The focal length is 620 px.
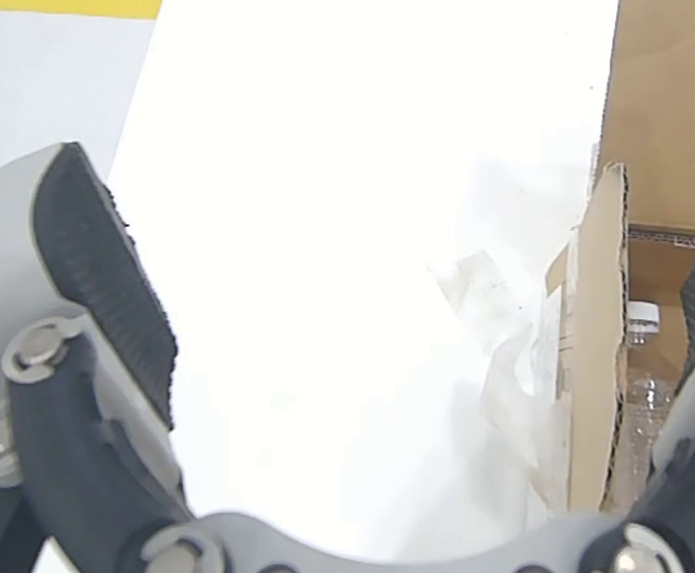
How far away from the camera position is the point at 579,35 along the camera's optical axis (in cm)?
47.7

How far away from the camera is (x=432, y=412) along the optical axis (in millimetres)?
464

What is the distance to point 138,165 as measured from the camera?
0.53m

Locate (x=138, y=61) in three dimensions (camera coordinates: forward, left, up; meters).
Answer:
(1.214, 0.423, 0.449)

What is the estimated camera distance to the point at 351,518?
466mm

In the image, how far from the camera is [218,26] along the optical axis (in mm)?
530

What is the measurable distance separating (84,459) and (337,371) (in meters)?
0.40

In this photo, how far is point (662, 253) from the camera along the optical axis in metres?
0.32

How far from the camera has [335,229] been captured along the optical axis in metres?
0.49

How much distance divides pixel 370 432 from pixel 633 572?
0.41 meters

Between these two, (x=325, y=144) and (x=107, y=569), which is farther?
(x=325, y=144)

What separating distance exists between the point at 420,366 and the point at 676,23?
294mm

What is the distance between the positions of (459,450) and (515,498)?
49mm

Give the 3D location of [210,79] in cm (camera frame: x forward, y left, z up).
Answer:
(52.5, 12.0, 17.9)

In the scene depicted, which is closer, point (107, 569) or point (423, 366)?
point (107, 569)

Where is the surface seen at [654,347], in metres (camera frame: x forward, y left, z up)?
(0.431, -0.217, -0.045)

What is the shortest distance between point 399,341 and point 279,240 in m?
0.12

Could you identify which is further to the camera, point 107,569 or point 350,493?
point 350,493

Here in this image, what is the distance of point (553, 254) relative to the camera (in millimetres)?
462

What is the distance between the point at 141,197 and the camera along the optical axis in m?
0.52

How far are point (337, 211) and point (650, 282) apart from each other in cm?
23.8
